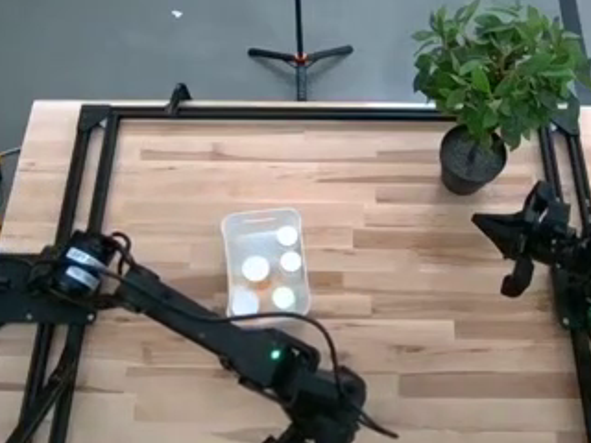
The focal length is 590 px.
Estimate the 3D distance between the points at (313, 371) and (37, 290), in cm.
44.7
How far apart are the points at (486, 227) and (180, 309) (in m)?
0.475
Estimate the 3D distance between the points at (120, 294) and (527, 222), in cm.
58.6
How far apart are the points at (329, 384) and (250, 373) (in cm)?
9.8
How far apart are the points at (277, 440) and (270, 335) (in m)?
0.194
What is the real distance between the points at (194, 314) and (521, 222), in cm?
50.0
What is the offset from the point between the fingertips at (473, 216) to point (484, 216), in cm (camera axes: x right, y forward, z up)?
1.5, -0.8, 0.0
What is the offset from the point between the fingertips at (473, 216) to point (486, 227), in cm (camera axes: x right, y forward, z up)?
1.7, -1.1, -1.7
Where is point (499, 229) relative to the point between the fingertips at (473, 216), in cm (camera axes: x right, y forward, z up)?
3.3, -2.3, -1.9
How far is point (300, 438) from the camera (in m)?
0.834
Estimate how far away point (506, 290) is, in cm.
85.6
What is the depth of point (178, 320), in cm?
68.6
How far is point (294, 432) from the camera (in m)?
0.836
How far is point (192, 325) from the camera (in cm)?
69.3
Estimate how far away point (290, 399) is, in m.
0.736
